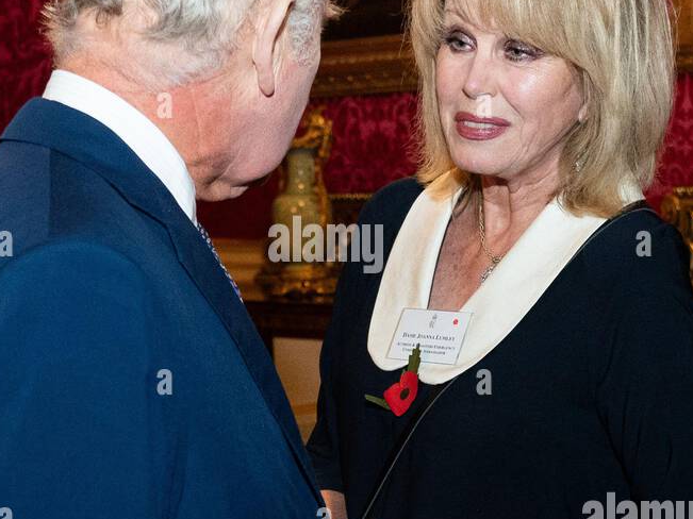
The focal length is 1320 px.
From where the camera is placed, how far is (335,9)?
1427 mm

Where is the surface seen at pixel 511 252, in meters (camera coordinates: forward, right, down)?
(1.89, 0.24, -0.01)

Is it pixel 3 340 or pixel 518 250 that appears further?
pixel 518 250

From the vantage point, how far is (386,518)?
1.92 m

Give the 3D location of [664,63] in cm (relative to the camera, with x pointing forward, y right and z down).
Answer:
(191, 46, -28)

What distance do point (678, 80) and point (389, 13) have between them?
1.48 meters

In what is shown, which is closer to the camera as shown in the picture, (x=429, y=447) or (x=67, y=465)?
(x=67, y=465)

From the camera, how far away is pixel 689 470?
1.69m

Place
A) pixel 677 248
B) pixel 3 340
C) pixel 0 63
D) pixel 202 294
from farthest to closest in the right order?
pixel 0 63 → pixel 677 248 → pixel 202 294 → pixel 3 340

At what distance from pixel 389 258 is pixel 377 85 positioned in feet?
12.8

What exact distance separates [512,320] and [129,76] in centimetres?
80

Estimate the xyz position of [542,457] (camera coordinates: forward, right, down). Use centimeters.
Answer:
(179, 27, 27)

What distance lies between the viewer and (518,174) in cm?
198

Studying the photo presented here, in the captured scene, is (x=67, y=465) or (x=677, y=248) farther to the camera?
(x=677, y=248)

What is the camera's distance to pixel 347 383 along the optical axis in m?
2.03

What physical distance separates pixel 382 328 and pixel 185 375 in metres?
0.97

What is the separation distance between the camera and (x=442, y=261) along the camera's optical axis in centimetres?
208

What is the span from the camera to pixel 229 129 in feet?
4.09

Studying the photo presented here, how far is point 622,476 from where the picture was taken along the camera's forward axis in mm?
1778

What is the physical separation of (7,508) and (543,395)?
97cm

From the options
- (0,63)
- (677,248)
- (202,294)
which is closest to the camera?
(202,294)

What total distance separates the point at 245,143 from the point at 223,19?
0.46 ft

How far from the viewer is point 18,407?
95 centimetres
